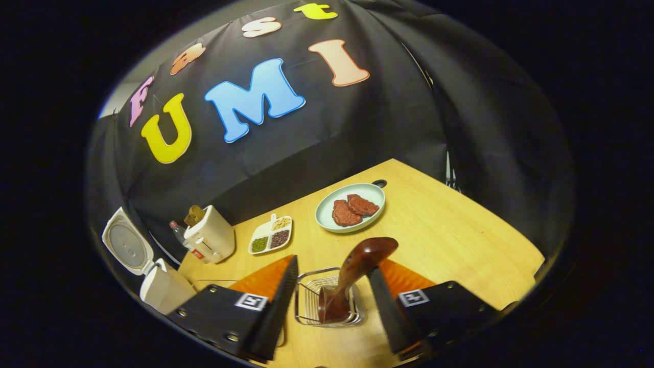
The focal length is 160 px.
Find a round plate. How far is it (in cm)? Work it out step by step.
Pixel: (369, 190)
Opposite edges: (315, 219), (384, 197)
Size in the image = √((384 - 315)² + (219 - 197)²) = 72 px
Real size ≈ 20.4 cm
Distance = focal length × real size / size in the image = 160 × 20.4 / 72 = 45.3 cm
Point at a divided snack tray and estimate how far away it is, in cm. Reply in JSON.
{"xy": [264, 230], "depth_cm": 51.7}
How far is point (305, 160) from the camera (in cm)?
59.8
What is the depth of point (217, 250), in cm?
42.6
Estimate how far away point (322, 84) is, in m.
0.494
